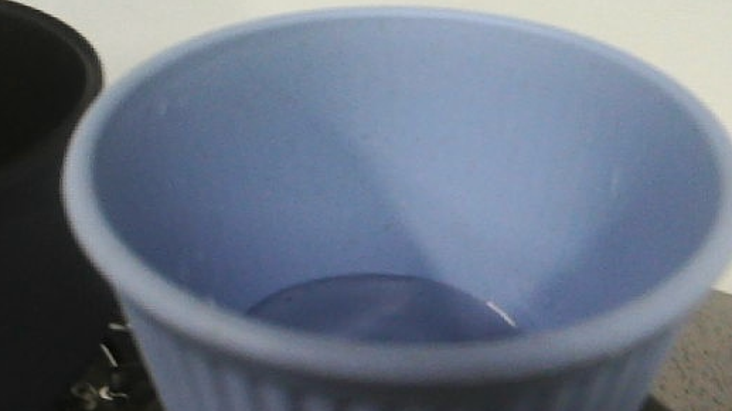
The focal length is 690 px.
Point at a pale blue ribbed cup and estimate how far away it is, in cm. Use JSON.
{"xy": [511, 162], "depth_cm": 13.5}
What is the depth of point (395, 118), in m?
0.14
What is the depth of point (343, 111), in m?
0.14
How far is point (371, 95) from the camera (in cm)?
13.7
